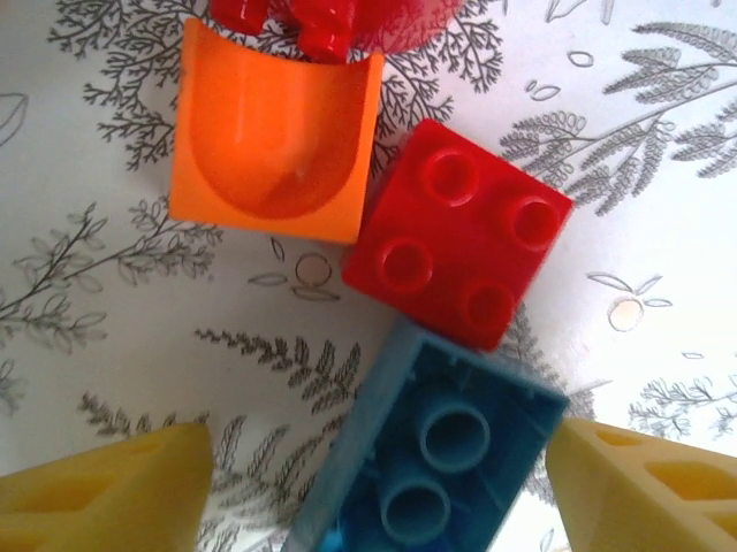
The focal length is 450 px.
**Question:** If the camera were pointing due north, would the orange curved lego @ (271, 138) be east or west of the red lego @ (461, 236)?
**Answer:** West.

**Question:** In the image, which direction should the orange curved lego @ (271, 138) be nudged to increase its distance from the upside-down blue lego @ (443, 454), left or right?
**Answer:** Left.

